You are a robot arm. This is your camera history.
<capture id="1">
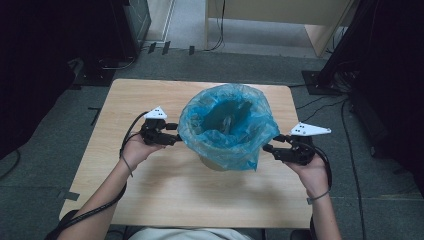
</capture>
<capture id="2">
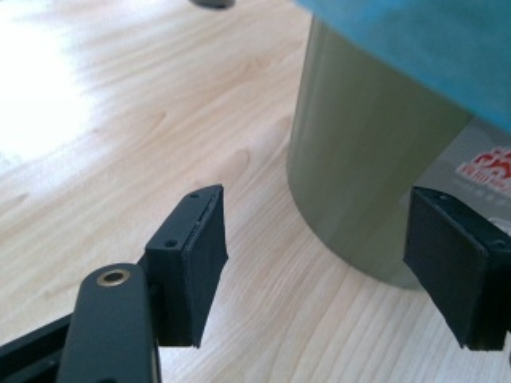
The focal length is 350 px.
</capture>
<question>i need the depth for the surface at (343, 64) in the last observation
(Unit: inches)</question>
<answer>around 5 inches</answer>
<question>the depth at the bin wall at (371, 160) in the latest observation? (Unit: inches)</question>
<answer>around 6 inches</answer>
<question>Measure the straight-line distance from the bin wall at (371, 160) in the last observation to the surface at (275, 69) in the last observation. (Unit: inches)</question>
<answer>around 7 inches</answer>
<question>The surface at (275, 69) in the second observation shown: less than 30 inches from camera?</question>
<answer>yes</answer>
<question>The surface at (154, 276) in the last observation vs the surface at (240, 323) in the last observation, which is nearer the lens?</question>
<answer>the surface at (154, 276) in the last observation</answer>
